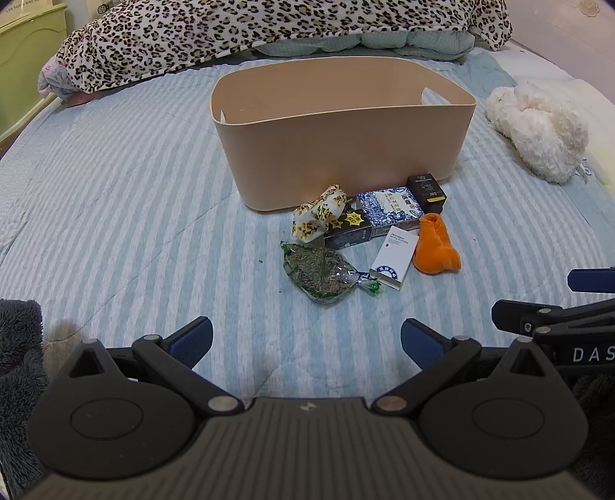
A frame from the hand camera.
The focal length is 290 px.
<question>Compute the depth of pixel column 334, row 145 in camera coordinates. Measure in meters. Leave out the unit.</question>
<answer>0.244</answer>
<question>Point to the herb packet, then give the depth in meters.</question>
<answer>column 321, row 275, 0.235 meters</answer>
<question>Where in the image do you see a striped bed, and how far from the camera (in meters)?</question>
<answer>column 135, row 215, 0.311 meters</answer>
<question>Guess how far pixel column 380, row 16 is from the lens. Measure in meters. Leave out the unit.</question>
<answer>0.542</answer>
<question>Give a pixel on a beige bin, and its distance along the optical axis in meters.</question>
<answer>column 342, row 154, 0.254 meters</answer>
